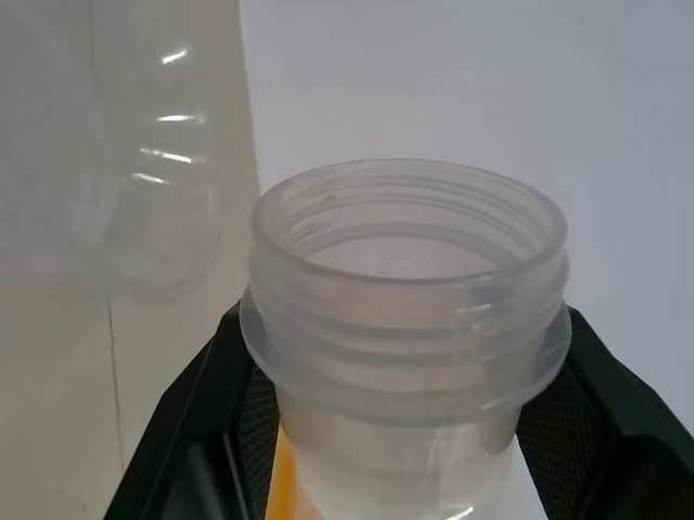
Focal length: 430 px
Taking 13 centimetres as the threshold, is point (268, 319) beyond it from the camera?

no

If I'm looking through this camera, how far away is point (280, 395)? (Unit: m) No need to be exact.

approximately 0.07 metres

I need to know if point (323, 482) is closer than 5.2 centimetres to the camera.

no

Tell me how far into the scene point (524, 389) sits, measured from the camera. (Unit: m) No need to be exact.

approximately 0.07 metres

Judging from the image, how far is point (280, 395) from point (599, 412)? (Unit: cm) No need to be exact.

approximately 5 centimetres

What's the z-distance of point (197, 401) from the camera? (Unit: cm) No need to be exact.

approximately 6 centimetres

